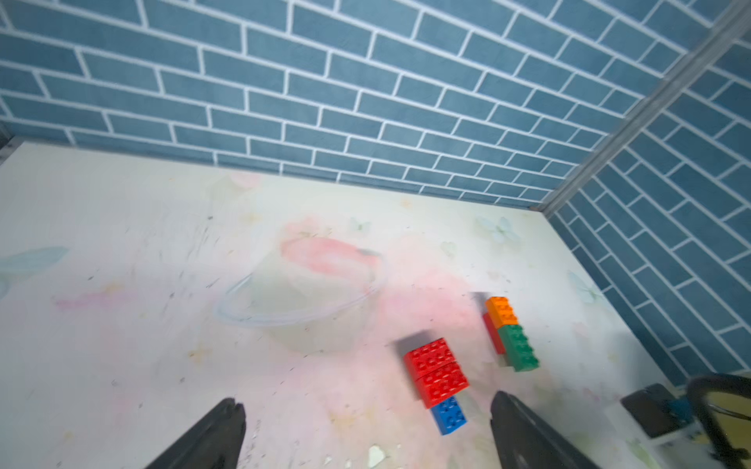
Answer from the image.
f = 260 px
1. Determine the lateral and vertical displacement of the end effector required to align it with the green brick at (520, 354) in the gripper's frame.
Right by 22.4cm; down by 21.1cm
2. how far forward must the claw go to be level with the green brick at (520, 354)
Approx. 21.7cm
